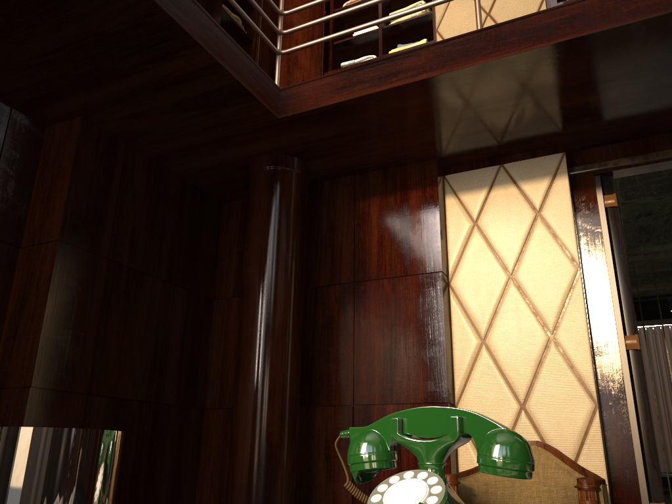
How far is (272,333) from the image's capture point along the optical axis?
2.67 m

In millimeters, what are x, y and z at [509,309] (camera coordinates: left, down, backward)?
(-795, 263, -2665)

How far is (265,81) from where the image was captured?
261cm

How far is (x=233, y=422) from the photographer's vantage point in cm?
261

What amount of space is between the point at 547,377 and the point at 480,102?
1.22 meters

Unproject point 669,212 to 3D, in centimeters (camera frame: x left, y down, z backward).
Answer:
(-218, -26, -381)

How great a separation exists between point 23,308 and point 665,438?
3.90 metres

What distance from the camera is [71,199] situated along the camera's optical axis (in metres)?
2.55

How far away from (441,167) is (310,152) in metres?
0.69

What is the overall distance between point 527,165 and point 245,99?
1.38 metres

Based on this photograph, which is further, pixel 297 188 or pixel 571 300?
pixel 297 188

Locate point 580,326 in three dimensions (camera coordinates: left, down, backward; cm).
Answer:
(-105, 32, -251)

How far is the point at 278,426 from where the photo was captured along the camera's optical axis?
2.55 metres

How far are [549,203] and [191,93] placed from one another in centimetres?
170

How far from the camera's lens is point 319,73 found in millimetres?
3716

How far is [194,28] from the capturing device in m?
2.18

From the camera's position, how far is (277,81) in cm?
280

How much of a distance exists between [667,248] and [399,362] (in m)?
2.39

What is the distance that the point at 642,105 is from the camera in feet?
8.24

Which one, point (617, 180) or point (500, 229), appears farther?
point (617, 180)

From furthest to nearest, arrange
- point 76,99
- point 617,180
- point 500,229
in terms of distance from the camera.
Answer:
point 617,180, point 500,229, point 76,99

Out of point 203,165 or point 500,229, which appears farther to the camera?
point 203,165

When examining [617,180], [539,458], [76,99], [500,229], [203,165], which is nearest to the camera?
[539,458]
